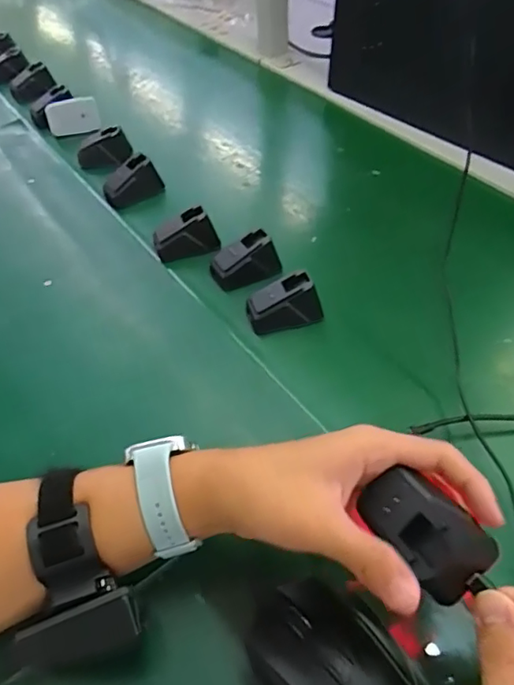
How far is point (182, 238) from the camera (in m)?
0.56
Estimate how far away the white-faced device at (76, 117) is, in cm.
75.0
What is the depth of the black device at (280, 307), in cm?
50.3
